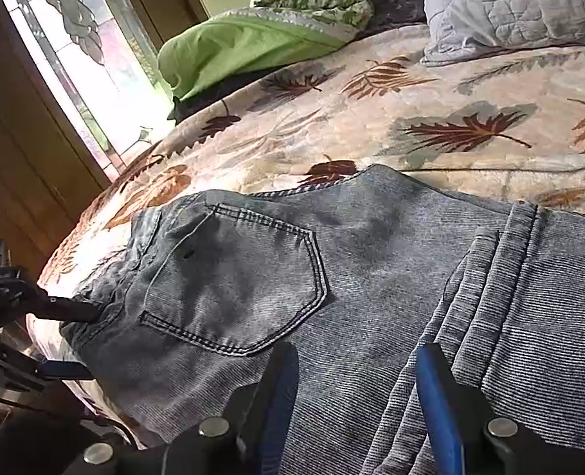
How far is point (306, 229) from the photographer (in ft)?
0.911

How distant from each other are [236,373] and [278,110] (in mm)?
485

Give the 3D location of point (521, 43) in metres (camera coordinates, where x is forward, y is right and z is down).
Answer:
(0.431, 0.304, -0.275)

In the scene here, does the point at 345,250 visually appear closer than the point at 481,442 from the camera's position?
No

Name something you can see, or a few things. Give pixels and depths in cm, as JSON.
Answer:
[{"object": "leaf-patterned plush bedspread", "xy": [569, 116], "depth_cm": 28.9}, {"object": "grey-blue washed denim pants", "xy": [474, 283], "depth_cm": 18.7}]

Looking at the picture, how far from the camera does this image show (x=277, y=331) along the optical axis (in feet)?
0.754

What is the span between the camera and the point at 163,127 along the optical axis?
1.168 metres

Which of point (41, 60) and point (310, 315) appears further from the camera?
point (41, 60)

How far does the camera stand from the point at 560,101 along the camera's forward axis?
313mm

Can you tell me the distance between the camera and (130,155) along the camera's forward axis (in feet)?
3.603

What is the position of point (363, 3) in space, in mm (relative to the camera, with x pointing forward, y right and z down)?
(635, 116, -436)

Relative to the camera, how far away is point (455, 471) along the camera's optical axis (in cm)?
6.5

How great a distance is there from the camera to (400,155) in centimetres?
33.2

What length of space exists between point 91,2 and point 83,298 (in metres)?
1.006

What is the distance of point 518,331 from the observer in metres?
0.149

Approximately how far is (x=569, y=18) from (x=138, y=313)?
0.570 meters

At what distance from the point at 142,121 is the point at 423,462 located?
1.195 meters

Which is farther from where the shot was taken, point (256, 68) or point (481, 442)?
point (256, 68)
